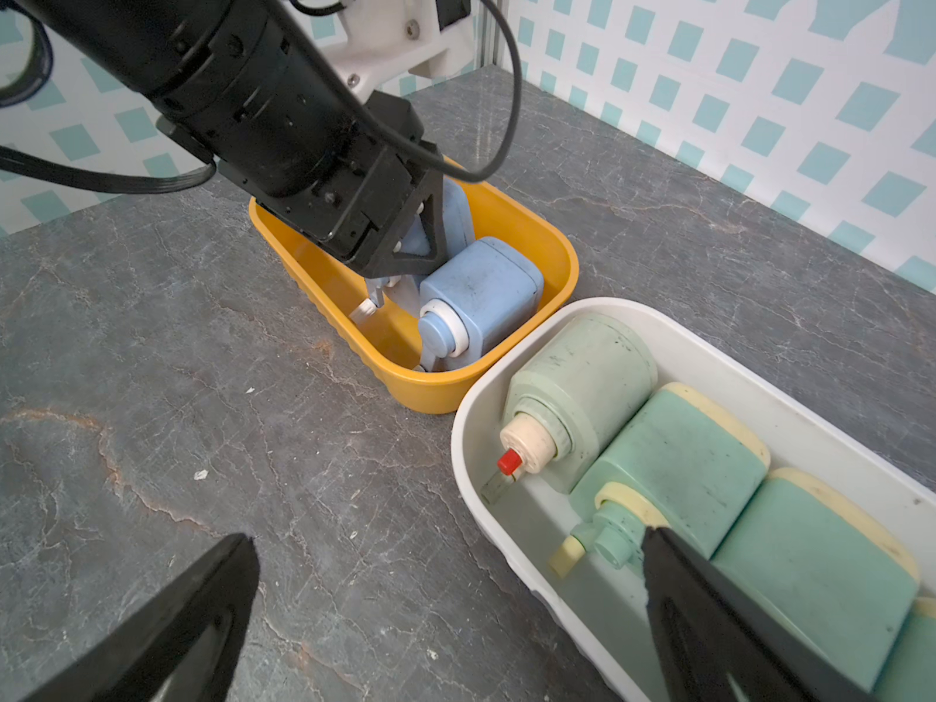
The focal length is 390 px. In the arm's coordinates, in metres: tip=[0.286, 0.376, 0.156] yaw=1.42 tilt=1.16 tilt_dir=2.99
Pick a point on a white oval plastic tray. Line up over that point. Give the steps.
White oval plastic tray: pixel (596, 603)
Spot straight below the gripper: (446, 632)
Offset right in the image ≈ 0.079 m
Offset up in the image ≈ 0.012 m
Image right, in the arm's axes = (cos(yaw), sin(yaw)) = (cos(1.42), sin(1.42)) = (0.150, 0.989)
Image up, in the arm's axes = (-sin(yaw), cos(yaw)) = (-0.989, 0.150)
Move = offset right × image right + offset up × image up = 0.079 × (0.150, 0.989) + 0.012 × (-0.989, 0.150) = (0.000, 0.080) m
Target = tip + move = (0.286, 0.376) + (0.000, 0.080) = (0.286, 0.456) m
Distance to move = √(0.000² + 0.080²) = 0.080 m
Lined up before moving (within 0.02 m)? 0.080 ≥ 0.02, so no
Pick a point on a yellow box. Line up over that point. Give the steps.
Yellow box: pixel (393, 330)
Spot straight below the gripper: (446, 632)
Offset right in the image ≈ -0.043 m
Offset up in the image ≈ 0.184 m
Image right, in the arm's axes = (cos(yaw), sin(yaw)) = (cos(1.42), sin(1.42)) = (0.150, 0.989)
Image up, in the arm's axes = (-sin(yaw), cos(yaw)) = (-0.989, 0.150)
Move = offset right × image right + offset up × image up = -0.043 × (0.150, 0.989) + 0.184 × (-0.989, 0.150) = (-0.188, -0.015) m
Target = tip + move = (0.286, 0.376) + (-0.188, -0.015) = (0.098, 0.361) m
Distance to move = √((-0.188)² + (-0.015)²) = 0.189 m
Lined up before moving (within 0.02 m)? 0.189 ≥ 0.02, so no
